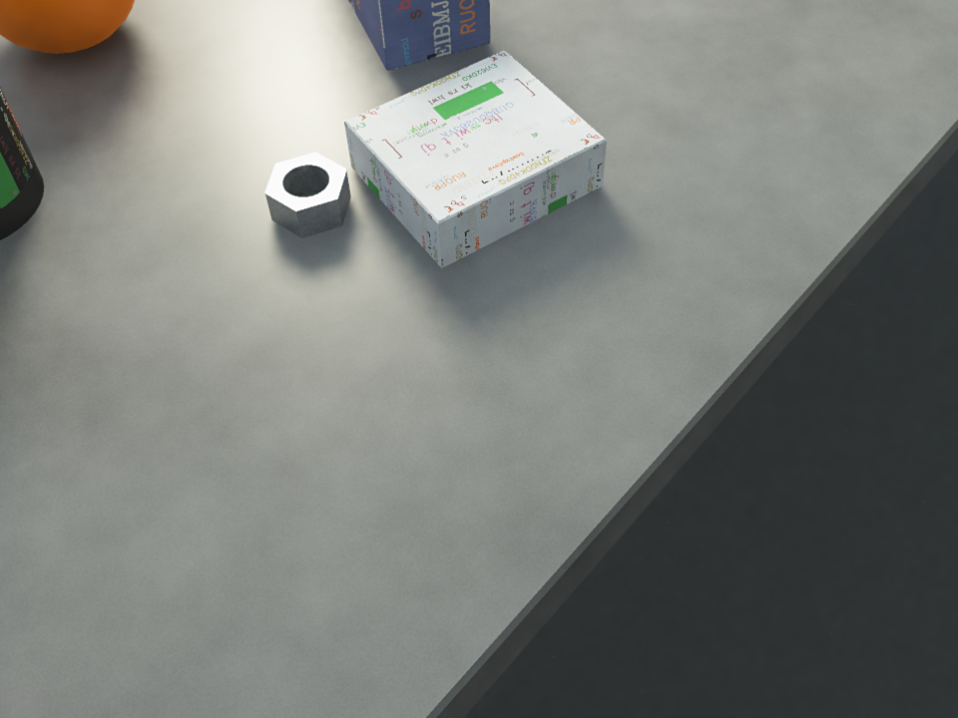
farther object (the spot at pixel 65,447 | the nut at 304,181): The nut at 304,181.
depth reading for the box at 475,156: 46.4 cm.
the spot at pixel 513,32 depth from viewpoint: 56.1 cm.
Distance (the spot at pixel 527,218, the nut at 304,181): 10.2 cm.
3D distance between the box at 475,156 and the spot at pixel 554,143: 3.5 cm.
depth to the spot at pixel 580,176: 47.5 cm.
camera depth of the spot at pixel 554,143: 46.7 cm.
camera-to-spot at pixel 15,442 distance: 41.5 cm.
